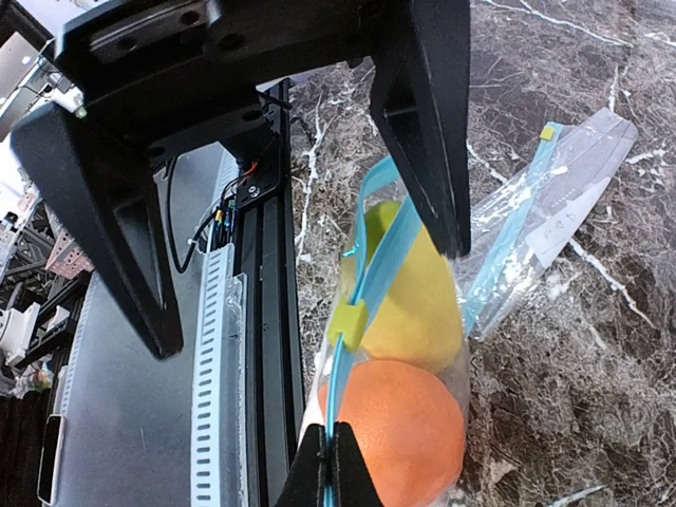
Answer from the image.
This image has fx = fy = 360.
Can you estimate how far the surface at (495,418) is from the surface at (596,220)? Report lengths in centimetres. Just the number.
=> 15.0
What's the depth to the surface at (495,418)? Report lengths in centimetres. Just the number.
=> 18.2
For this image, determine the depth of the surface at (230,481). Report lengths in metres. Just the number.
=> 0.245
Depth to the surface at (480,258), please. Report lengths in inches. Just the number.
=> 9.5
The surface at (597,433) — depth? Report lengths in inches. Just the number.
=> 5.7
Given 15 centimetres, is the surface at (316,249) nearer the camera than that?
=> No.
